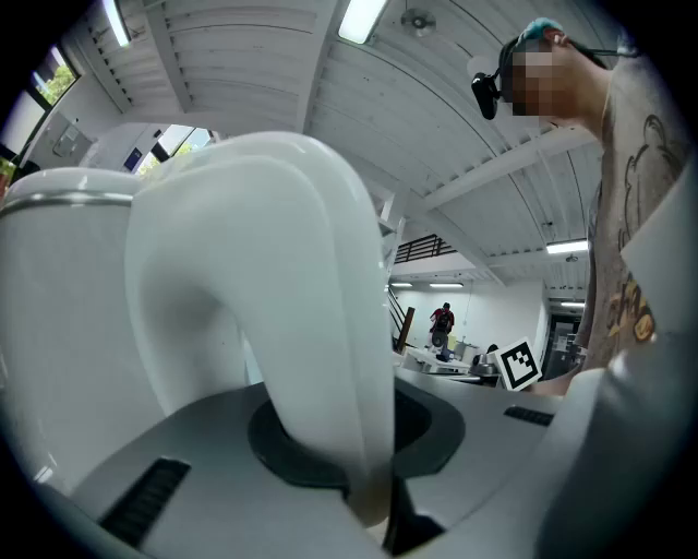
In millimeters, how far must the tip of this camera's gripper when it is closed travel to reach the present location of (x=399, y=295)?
6512

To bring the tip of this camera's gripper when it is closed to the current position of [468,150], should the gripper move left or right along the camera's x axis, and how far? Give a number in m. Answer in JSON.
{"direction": "right", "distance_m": 1.265}

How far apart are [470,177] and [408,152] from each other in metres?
0.791

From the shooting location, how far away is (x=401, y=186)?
211.2cm

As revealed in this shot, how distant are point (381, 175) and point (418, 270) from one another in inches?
138.23

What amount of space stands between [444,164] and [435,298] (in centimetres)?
419.3

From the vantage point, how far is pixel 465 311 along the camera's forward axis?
156.48 inches

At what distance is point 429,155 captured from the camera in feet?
5.126

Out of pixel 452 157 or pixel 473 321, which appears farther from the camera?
pixel 473 321

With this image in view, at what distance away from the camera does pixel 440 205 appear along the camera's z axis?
2264 mm

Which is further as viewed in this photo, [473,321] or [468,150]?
[473,321]

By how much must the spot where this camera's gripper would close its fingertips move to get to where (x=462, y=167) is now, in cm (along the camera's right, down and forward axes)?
(133.2, -138.3, 138.9)

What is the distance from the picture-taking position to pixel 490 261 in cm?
276.9

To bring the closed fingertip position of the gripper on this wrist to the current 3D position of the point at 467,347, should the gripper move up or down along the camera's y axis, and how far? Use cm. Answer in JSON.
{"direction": "down", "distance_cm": 157.5}

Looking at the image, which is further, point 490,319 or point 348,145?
point 490,319

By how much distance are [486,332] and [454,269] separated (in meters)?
1.807

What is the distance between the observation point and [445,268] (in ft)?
13.522

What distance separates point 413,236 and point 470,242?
2.440 metres

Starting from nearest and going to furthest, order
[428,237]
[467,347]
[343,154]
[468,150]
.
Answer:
1. [468,150]
2. [343,154]
3. [467,347]
4. [428,237]

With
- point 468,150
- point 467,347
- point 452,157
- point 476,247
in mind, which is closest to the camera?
point 468,150

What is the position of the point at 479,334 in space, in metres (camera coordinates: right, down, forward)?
(3.267, 1.390, 3.415)

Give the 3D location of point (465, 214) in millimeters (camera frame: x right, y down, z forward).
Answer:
(1821, -1030, 2193)

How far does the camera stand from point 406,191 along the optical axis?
2.135 metres

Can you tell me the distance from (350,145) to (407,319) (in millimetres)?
4214

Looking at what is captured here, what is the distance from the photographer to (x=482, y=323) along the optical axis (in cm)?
343.4

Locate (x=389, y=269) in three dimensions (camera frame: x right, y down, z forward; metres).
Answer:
(0.361, -0.095, 1.454)

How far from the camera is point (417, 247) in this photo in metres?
5.065
